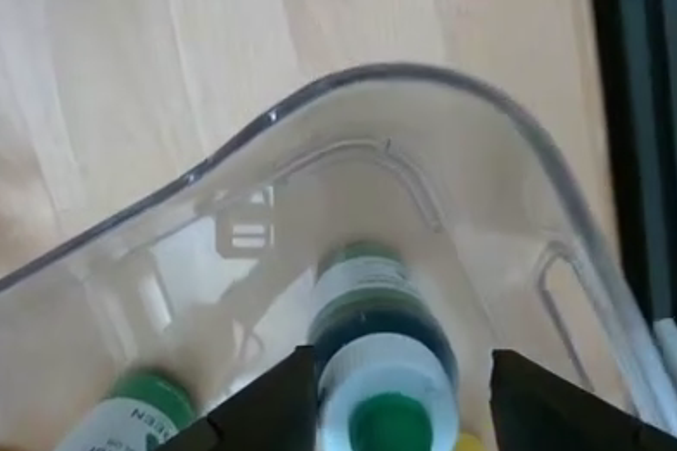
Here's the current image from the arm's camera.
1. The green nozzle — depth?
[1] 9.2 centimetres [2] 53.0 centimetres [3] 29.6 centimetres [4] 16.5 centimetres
1
